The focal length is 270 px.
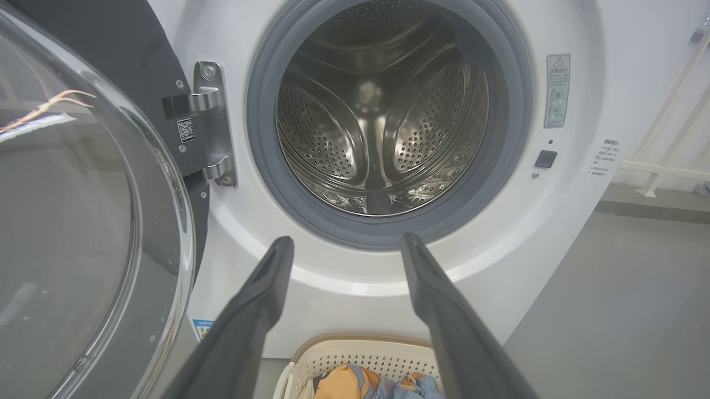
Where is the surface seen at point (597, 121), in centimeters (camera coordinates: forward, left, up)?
(30.0, -27.3, 7.7)

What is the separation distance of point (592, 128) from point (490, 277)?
0.24 meters

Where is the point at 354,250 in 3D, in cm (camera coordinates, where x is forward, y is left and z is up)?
(40.8, -0.2, -8.9)

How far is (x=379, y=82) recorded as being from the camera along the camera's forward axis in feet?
1.93

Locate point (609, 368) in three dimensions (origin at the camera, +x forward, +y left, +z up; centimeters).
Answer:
(57.0, -56.4, -39.4)

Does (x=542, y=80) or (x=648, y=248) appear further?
(x=648, y=248)

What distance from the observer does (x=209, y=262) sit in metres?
0.38

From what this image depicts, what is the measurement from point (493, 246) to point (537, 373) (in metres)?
0.38

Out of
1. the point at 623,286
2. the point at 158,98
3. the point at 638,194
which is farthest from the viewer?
the point at 638,194

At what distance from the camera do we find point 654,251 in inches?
37.88

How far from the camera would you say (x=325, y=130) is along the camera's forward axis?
63.4 centimetres

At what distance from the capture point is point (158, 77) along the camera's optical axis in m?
0.21

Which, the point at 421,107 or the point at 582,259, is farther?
the point at 582,259

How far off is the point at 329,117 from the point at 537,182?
426 millimetres

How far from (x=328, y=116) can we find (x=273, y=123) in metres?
0.33

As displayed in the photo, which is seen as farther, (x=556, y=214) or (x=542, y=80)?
(x=556, y=214)

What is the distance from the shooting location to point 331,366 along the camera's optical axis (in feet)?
1.53

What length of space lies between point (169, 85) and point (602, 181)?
1.597ft

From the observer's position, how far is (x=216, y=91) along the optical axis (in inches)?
10.77

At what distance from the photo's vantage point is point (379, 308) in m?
0.45

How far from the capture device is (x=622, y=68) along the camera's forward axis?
0.27m

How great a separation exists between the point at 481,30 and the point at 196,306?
0.53 m

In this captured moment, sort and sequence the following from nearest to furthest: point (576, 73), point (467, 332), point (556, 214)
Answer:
point (467, 332), point (576, 73), point (556, 214)
